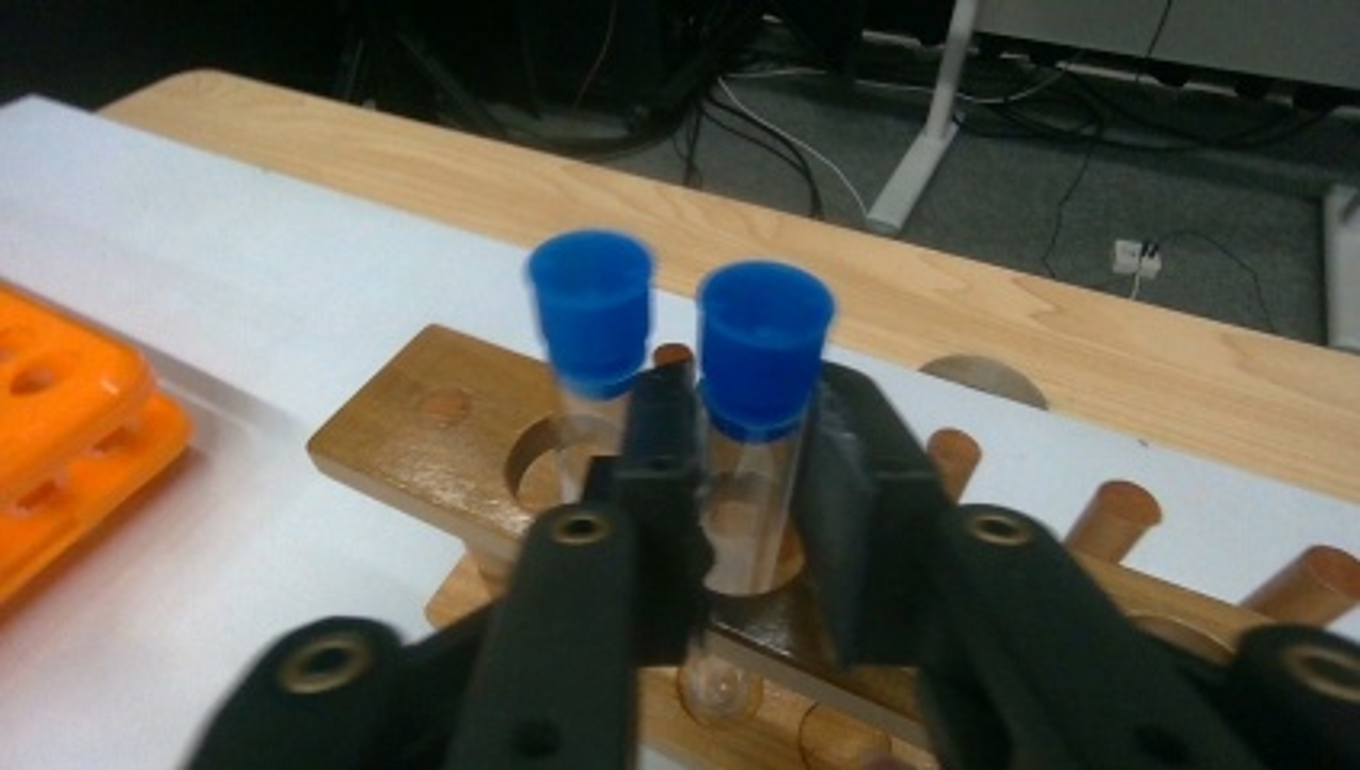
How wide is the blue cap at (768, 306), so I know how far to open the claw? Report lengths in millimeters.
12 mm.
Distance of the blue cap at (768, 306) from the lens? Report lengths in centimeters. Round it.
7 cm.
